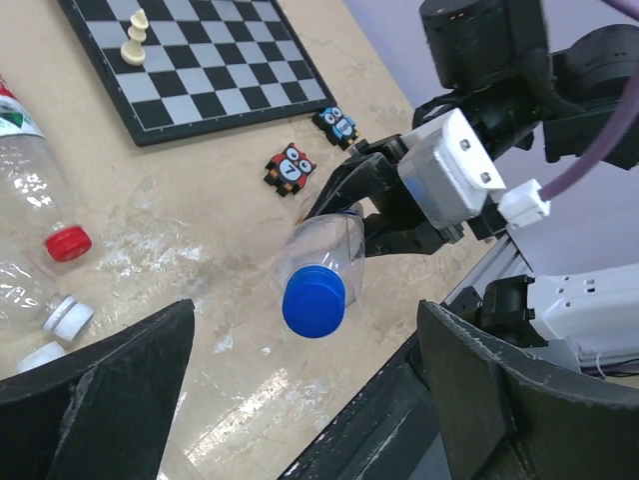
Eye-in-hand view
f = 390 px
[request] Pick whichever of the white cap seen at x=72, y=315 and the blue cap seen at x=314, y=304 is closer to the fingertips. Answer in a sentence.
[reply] Of the white cap seen at x=72, y=315 and the blue cap seen at x=314, y=304, the fingers are closer to the blue cap.
